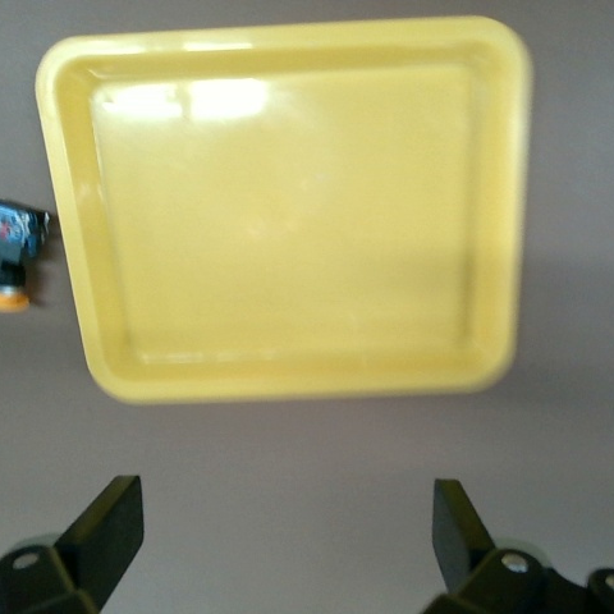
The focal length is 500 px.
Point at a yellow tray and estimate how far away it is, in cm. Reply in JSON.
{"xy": [289, 198], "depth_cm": 38.1}
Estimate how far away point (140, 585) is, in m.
0.48
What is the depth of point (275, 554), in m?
0.47
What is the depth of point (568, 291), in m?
0.40
